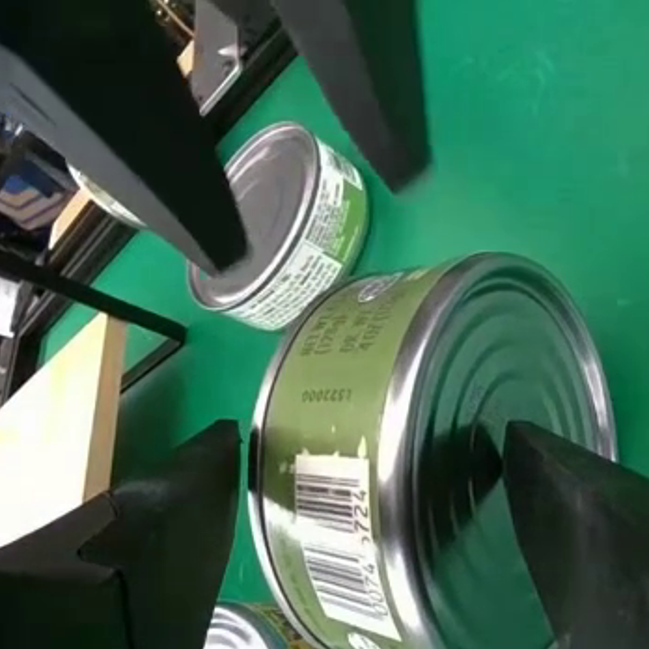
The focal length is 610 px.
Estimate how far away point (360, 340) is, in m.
0.10
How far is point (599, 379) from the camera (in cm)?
13.0
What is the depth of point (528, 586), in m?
0.11
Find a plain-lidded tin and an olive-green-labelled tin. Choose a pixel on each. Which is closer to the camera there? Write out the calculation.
Plain-lidded tin: pixel (295, 183), depth ≈ 23.4 cm
Olive-green-labelled tin: pixel (254, 640), depth ≈ 16.6 cm
Compare the depths: 16.6 < 23.4
Closer: olive-green-labelled tin
